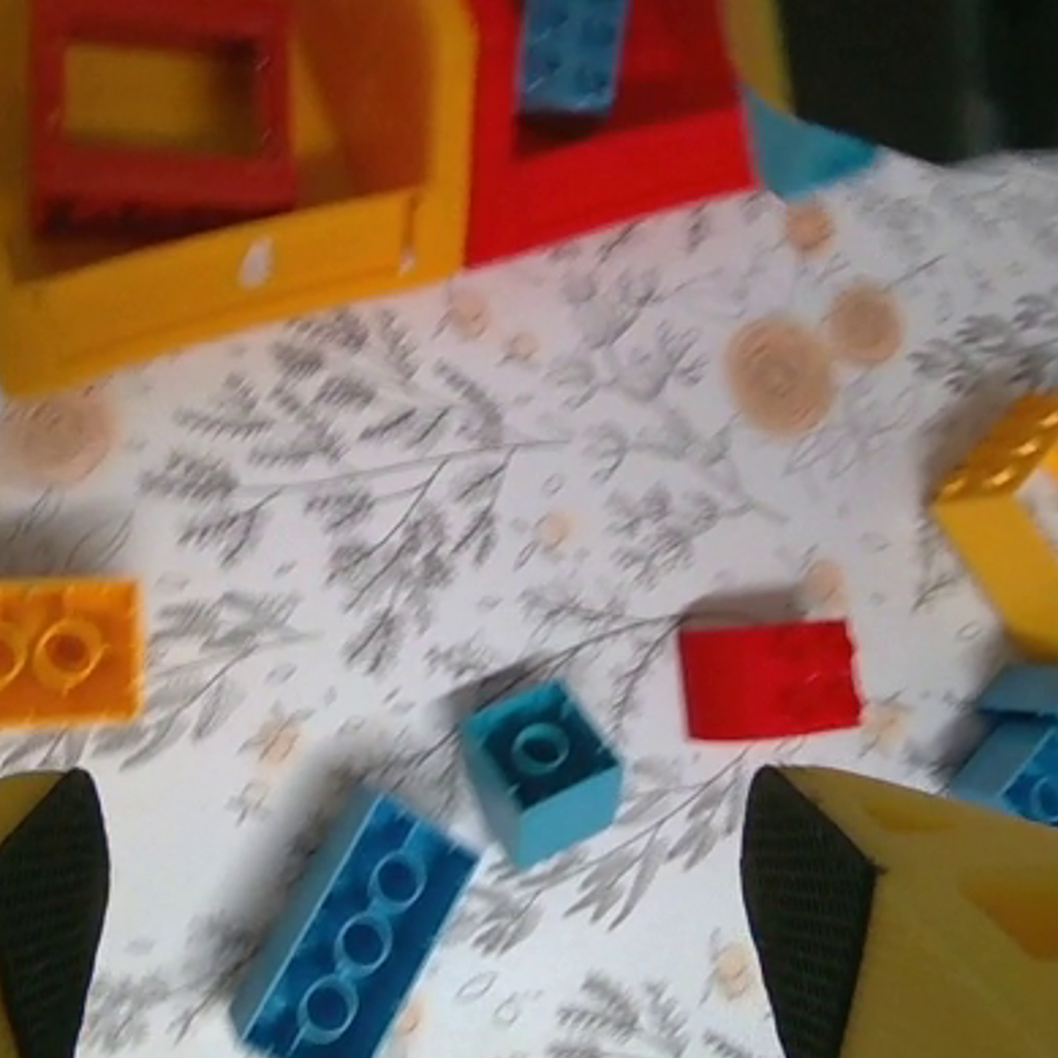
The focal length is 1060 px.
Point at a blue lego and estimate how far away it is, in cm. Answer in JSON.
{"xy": [344, 958], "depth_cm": 24.7}
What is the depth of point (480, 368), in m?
0.309
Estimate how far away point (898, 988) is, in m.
0.066
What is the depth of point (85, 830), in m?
0.090
